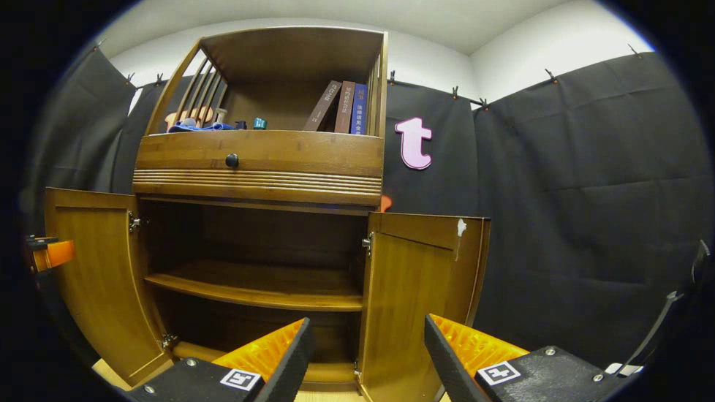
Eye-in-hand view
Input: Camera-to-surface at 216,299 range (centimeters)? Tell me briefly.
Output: 42.4 cm.
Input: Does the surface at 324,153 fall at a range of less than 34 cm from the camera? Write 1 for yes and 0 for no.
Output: 0
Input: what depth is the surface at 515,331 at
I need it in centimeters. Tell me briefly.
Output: It's about 71.8 cm away.
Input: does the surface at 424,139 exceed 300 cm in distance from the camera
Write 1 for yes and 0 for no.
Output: 0
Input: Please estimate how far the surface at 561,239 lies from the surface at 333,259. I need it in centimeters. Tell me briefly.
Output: 92.8 cm
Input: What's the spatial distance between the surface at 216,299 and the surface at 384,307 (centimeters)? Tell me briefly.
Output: About 38.3 cm, straight-line.
